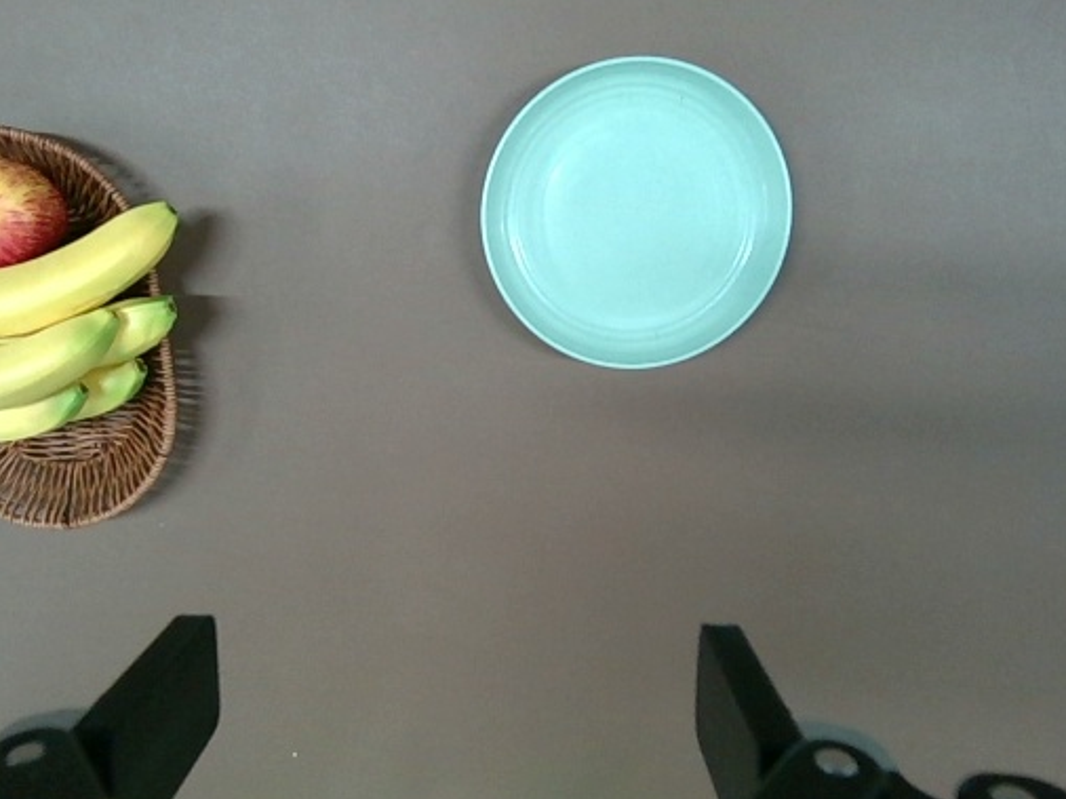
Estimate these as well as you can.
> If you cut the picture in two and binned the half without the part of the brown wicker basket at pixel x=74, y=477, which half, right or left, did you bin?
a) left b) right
b) right
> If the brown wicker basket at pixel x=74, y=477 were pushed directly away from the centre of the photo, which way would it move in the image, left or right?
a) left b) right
a) left
